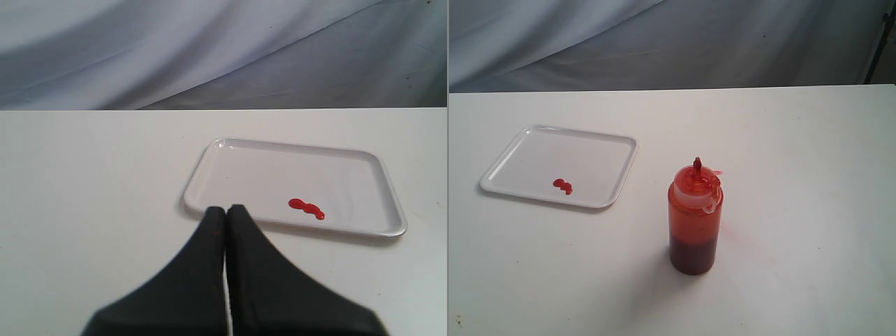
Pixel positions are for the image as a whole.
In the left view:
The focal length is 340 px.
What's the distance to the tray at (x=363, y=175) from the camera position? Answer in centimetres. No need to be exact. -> about 49cm
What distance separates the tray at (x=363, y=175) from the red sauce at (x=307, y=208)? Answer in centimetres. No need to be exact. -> about 12cm
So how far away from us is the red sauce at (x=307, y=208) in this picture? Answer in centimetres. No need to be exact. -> about 43cm
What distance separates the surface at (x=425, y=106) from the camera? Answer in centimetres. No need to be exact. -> about 124cm
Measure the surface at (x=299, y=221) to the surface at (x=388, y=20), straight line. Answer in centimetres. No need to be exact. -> about 98cm
